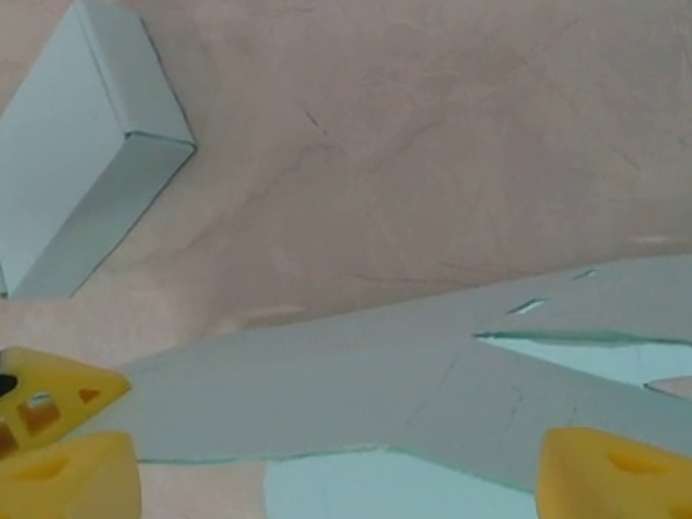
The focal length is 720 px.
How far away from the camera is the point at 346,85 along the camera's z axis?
12.31 inches

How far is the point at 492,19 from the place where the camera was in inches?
10.56

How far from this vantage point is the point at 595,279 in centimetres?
24.0

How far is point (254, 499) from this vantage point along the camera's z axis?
344mm

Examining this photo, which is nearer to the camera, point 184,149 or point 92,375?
point 92,375

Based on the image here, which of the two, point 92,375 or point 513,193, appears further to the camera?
point 513,193

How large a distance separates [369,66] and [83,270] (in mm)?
226

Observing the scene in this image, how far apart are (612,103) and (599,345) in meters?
0.080

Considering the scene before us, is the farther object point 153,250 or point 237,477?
point 153,250

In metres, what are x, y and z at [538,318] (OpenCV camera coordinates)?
(0.064, 0.019, 0.243)

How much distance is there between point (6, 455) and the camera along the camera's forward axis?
0.652ft

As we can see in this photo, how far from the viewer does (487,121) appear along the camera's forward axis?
0.269 m

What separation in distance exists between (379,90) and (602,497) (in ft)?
0.807

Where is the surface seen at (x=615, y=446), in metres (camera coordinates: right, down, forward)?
(0.031, 0.021, 0.086)

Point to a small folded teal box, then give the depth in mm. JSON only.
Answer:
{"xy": [81, 147], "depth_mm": 370}

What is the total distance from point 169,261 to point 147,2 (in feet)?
0.506

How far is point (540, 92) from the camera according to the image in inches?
10.08

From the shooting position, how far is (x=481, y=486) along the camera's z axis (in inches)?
10.65
